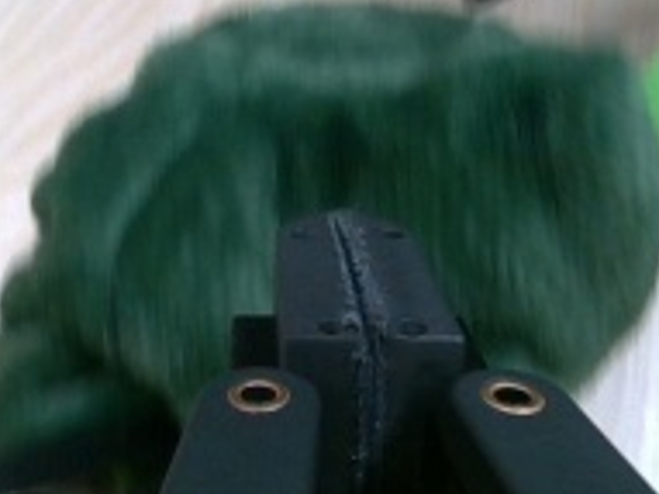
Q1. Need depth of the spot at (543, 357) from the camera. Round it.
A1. 13 cm

